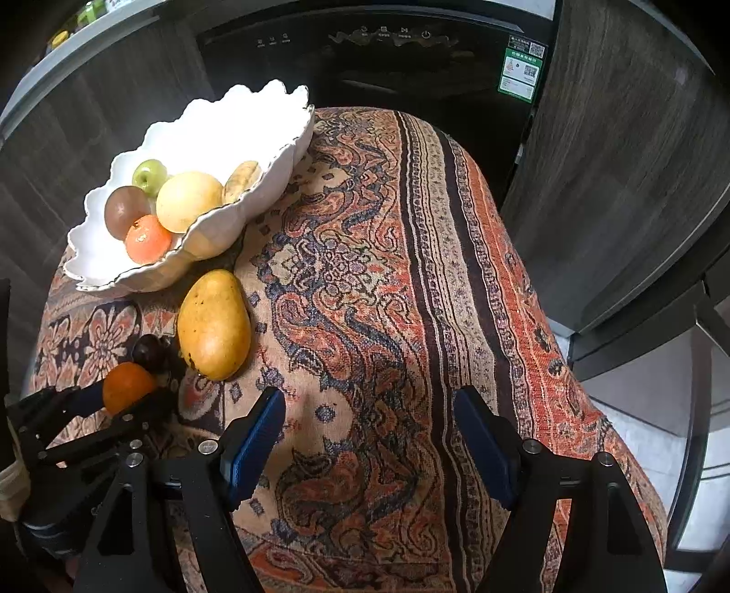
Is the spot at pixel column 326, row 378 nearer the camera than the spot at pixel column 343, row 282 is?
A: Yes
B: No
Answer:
A: Yes
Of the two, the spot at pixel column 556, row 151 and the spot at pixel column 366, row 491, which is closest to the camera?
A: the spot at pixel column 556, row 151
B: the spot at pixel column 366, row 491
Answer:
B: the spot at pixel column 366, row 491
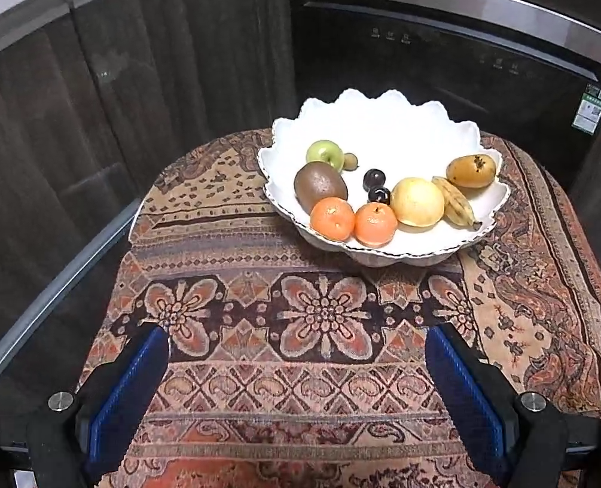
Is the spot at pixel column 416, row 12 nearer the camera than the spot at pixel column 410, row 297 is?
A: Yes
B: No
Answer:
B: No
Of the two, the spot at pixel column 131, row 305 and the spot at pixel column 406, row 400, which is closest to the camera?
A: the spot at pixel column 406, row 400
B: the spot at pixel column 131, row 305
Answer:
A: the spot at pixel column 406, row 400
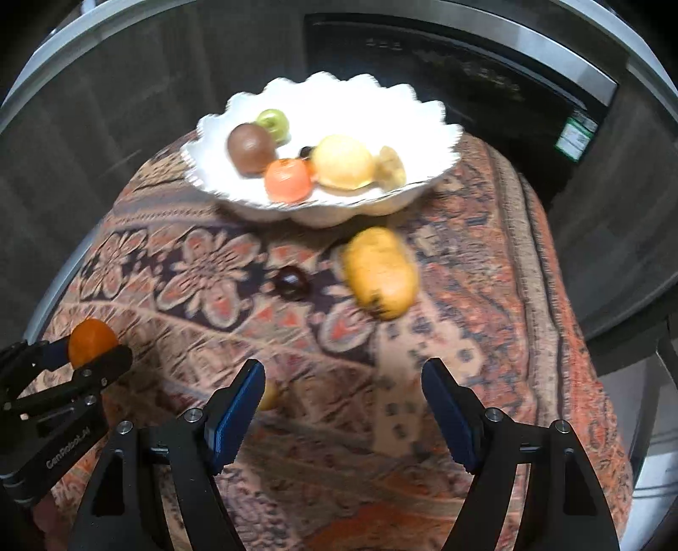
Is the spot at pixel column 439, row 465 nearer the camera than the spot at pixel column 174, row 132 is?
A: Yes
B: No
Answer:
A: Yes
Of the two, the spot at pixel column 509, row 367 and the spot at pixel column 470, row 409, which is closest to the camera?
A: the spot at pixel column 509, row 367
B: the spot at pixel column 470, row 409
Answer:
B: the spot at pixel column 470, row 409
